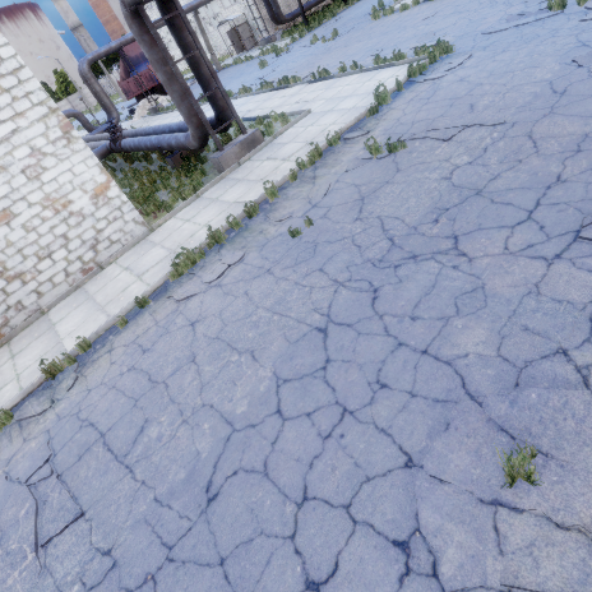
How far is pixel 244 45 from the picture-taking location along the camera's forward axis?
36.2 m

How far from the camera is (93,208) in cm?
1071

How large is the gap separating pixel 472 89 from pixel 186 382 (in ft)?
29.6

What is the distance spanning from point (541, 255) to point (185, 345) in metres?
5.29

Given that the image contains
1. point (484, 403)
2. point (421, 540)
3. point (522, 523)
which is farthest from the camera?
point (484, 403)

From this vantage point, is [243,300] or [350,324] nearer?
[350,324]

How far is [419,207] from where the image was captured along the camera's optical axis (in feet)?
22.1

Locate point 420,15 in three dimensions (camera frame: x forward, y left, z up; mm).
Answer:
(17572, -5716, 12886)

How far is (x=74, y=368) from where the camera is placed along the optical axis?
7575mm

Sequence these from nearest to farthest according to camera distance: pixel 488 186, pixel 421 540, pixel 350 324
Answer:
pixel 421 540 < pixel 350 324 < pixel 488 186

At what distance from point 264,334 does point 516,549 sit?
12.6 ft

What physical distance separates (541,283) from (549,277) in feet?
0.42

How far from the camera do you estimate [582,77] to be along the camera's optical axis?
297 inches

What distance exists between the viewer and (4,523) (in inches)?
217

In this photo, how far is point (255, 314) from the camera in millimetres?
6549

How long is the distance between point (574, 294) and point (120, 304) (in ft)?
26.7

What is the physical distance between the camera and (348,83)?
14.2 m

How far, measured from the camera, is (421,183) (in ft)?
23.8

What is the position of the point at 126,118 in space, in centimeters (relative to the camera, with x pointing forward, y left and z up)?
(3769, 1608, 1706)

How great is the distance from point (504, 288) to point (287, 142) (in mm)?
9160

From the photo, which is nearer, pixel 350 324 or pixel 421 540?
pixel 421 540

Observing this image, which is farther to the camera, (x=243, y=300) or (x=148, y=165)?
(x=148, y=165)

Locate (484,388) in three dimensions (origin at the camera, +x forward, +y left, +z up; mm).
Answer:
(4082, -1850, -888)
